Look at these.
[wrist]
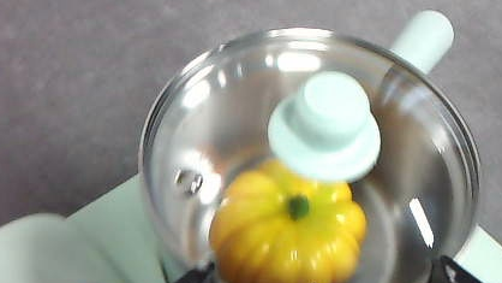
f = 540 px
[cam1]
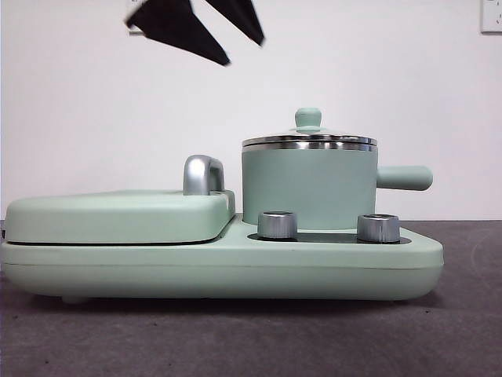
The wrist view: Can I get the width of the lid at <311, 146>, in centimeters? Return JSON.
{"value_cm": 4.4}
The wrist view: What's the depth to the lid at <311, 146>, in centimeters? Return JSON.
{"value_cm": 23.1}
